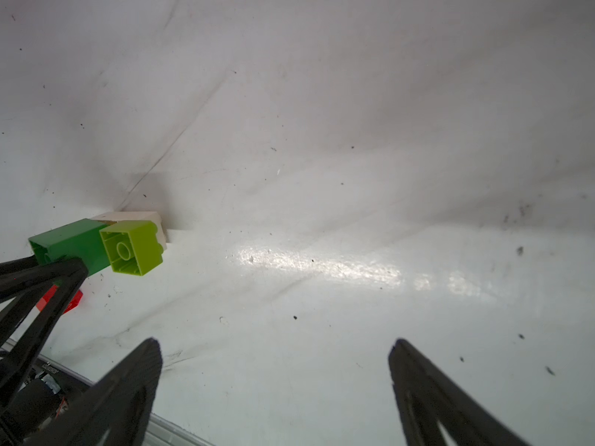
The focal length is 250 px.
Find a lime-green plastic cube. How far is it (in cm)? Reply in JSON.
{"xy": [134, 249], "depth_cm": 16.6}
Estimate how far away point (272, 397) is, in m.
0.221
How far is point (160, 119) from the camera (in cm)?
17.6
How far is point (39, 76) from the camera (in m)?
0.214
